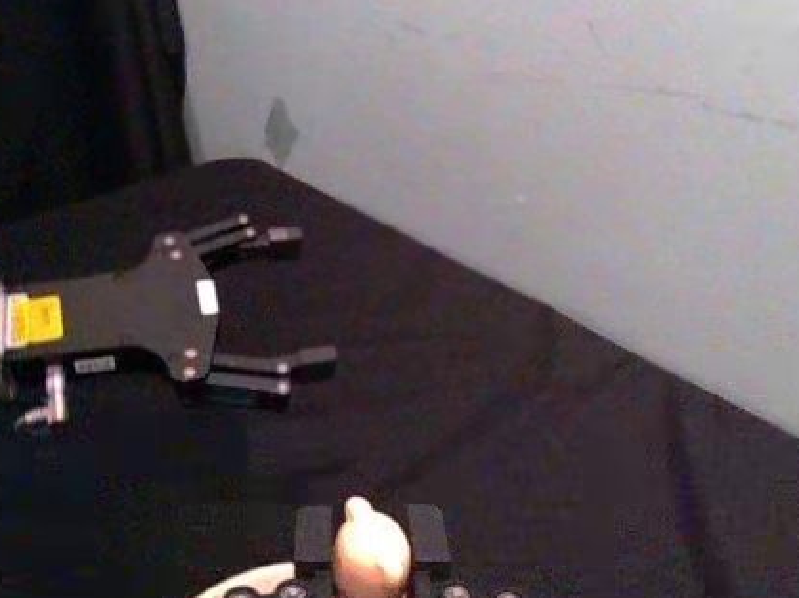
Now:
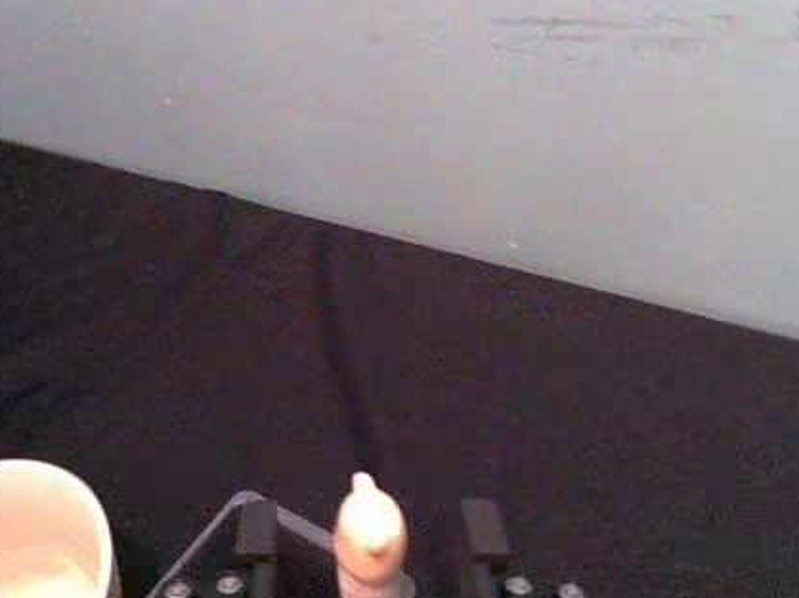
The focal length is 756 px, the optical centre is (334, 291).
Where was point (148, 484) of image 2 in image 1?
out of view
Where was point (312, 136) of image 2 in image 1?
[691, 278]
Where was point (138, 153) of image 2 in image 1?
[461, 239]
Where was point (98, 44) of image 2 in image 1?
[462, 125]
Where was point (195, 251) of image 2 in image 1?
[519, 364]
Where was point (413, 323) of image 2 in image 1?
[796, 533]
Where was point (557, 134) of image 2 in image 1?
out of view
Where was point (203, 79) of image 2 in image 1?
[575, 187]
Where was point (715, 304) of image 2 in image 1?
out of view
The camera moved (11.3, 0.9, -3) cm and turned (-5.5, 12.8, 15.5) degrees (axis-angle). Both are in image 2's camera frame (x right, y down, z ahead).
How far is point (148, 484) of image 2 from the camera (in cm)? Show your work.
Same point in image 1: out of view, so can't triangulate
Depth: about 39.2 cm
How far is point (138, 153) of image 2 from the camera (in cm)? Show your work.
Same point in image 1: (461, 239)
Lens distortion: small
With the camera's turn undone = (461, 239) rotated by (5.5, -12.8, -15.5) degrees = (265, 157)
Shift in x = 265 - 138 = 127 px
Pixels from centre = 265 - 334 = -69 px
Depth = (focal length * move right - pixels from centre * move ahead) / shift = (756 * 11.3 - (-69) * (-3)) / 127 = (8542.8 - 207) / 127 = 8335.8 / 127 = 65.6 cm
